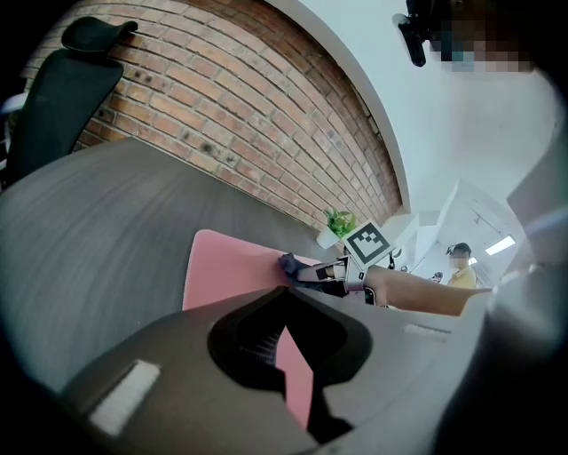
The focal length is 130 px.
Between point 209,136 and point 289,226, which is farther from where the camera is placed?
point 289,226

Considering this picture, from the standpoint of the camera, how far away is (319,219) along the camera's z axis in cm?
82.2

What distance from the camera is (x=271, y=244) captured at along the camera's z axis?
37.6 centimetres

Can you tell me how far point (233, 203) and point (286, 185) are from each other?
0.911 feet

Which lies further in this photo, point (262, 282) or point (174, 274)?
point (262, 282)

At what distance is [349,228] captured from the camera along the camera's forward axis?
62.9 cm

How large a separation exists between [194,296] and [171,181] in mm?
305

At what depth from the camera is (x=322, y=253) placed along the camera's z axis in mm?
590

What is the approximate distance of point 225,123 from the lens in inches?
15.17

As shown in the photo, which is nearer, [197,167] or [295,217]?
[197,167]

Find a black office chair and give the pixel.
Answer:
(61, 90)

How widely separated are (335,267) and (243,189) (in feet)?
1.587

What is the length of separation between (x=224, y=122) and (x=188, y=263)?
18.55 inches

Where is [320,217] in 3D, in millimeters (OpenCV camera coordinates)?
(218, -38, 813)

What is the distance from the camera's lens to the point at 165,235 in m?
0.177

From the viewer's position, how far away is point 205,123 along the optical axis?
0.360 metres

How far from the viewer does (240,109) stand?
37.3 centimetres

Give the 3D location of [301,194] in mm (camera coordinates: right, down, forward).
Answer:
(79, -149, 666)

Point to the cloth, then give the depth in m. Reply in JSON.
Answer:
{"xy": [289, 263], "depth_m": 0.275}
